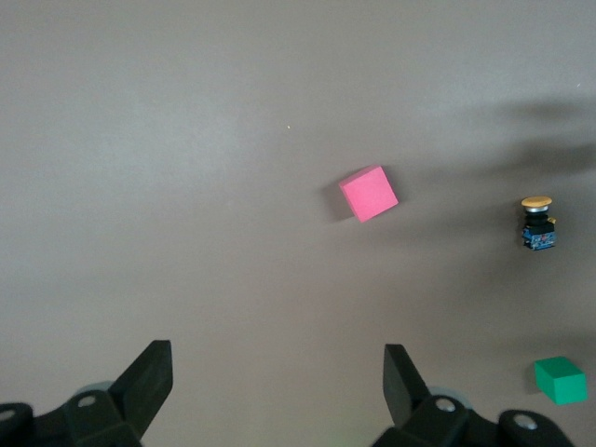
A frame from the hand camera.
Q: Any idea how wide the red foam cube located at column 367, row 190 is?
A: 0.06 m
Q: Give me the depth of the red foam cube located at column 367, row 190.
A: 0.50 m
